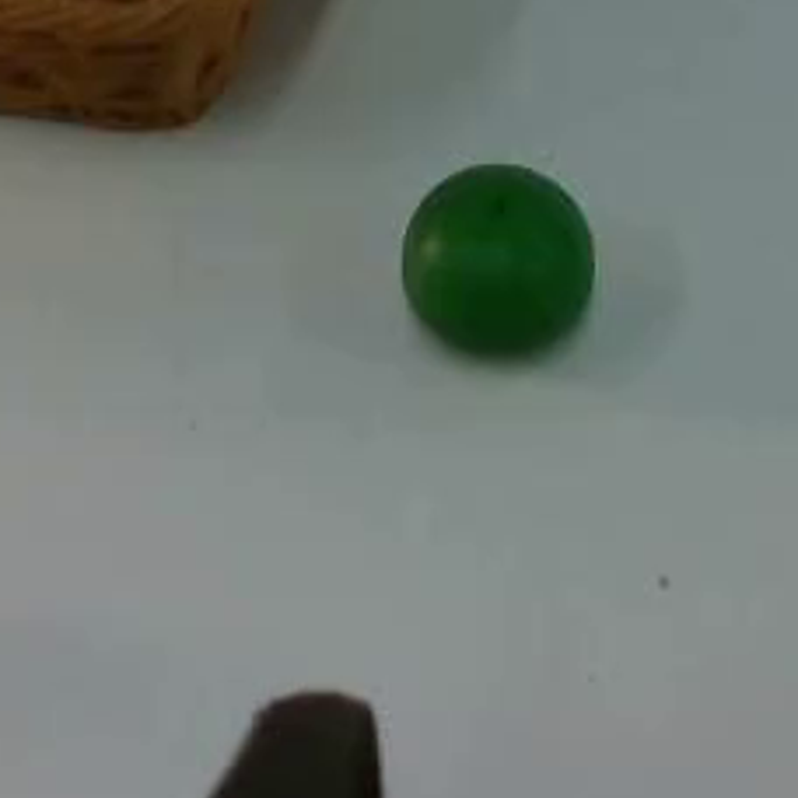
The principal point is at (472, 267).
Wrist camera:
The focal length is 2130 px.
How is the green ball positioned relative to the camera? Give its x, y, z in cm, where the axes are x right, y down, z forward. (0.5, -0.2, 45.6)
